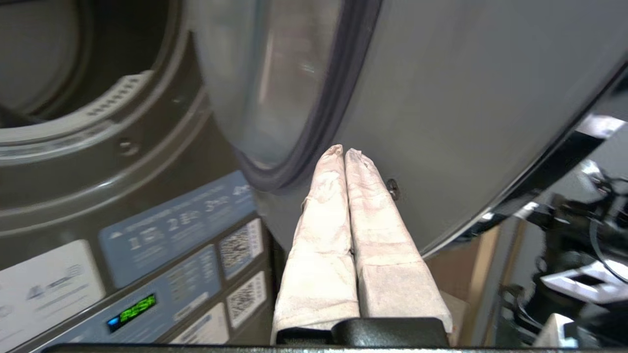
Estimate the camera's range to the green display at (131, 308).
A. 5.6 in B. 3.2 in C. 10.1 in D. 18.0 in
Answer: D
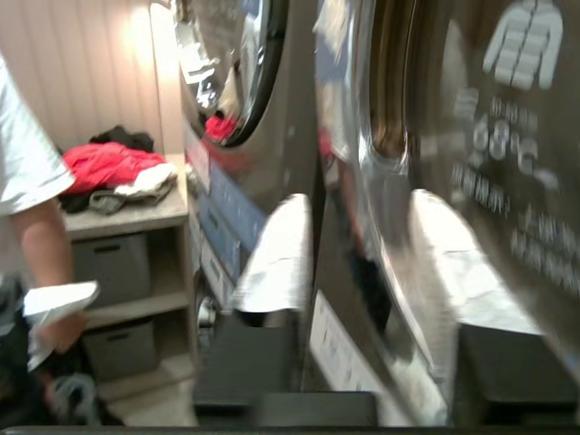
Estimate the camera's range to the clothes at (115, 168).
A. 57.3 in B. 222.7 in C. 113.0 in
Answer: A
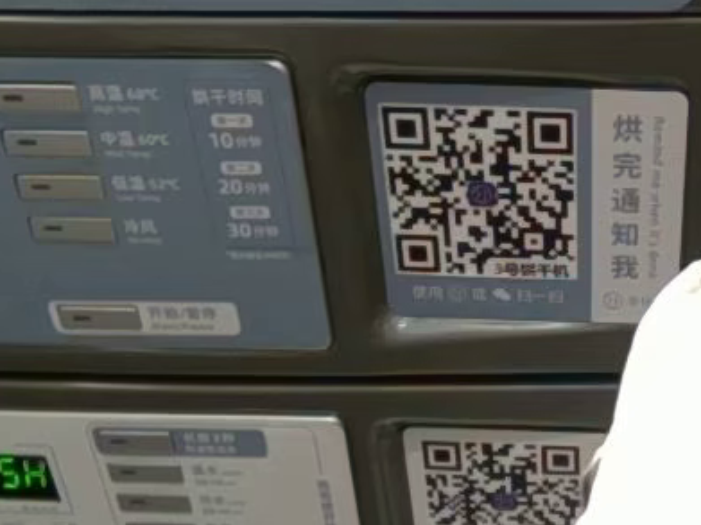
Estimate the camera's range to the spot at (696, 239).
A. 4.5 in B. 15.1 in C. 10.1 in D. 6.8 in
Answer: B
